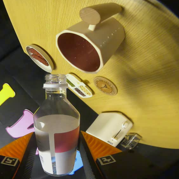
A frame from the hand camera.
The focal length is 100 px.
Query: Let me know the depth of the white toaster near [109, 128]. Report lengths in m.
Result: I'd say 0.381 metres.
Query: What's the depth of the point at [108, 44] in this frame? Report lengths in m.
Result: 0.106 metres, roughly.
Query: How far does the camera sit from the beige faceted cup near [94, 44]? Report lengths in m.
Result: Around 0.092 metres.
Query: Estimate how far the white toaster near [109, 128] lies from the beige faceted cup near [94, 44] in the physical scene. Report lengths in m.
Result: Close to 0.371 metres.
